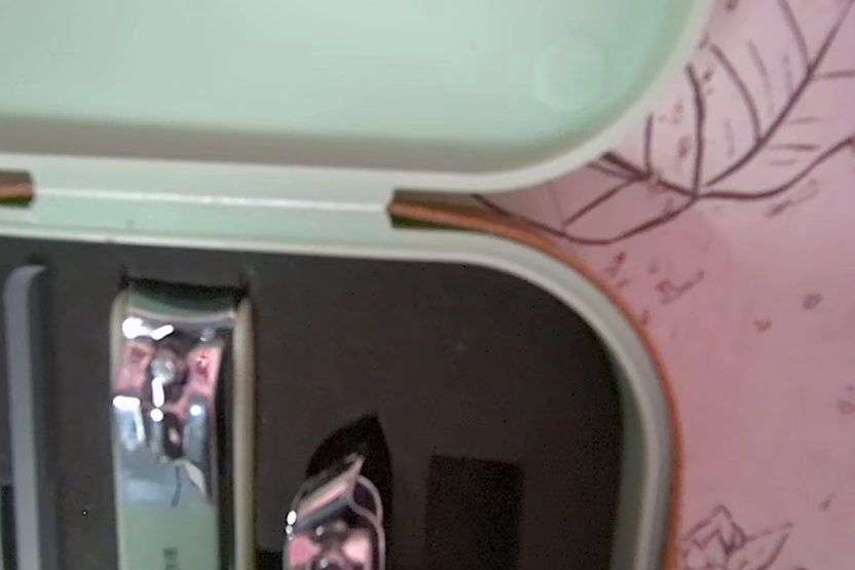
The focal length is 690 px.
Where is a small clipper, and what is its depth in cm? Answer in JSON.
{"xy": [177, 333], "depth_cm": 8.7}
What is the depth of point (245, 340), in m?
0.087
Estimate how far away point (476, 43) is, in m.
0.084
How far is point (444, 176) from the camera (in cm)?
8.2
